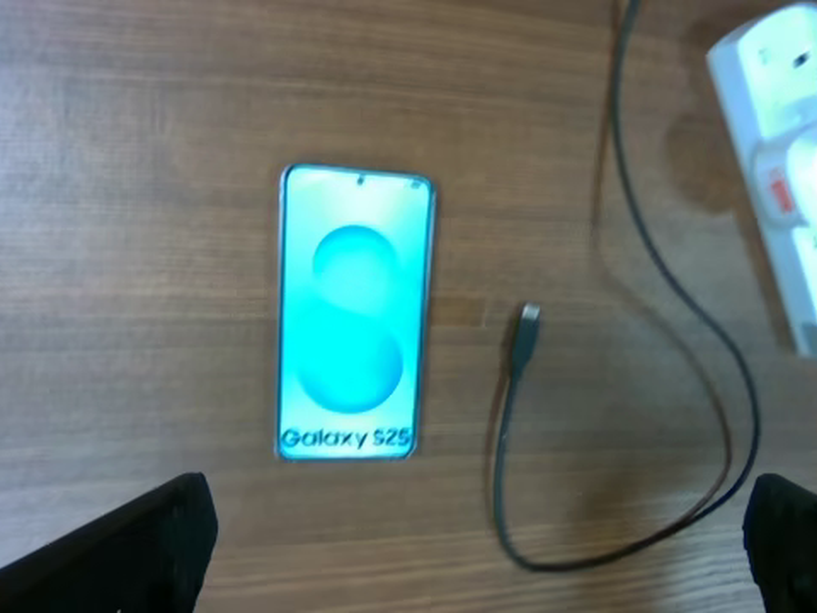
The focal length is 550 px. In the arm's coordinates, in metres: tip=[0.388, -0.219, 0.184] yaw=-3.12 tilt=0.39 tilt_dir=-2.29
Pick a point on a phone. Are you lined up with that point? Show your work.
Phone: pixel (358, 213)
Going straight down, the gripper lands at: (383, 313)
Error right in the image ≈ -0.011 m
Error up in the image ≈ 0.048 m
Image right, in the arm's axes = (cos(yaw), sin(yaw)) = (cos(-3.12), sin(-3.12)) = (-1.000, -0.022)
Image up, in the arm's axes = (-sin(yaw), cos(yaw)) = (0.022, -1.000)
Move = error right · image right + error up · image up = -0.011 · (-1.000, -0.022) + 0.048 · (0.022, -1.000) = (0.012, -0.048) m
Target = tip + move = (0.388, -0.219) + (0.012, -0.048) = (0.400, -0.267) m
Distance to move = √(0.012² + (-0.048)²) = 0.049 m
Lined up (within 0.02 m)? 0.049 ≥ 0.02, so no
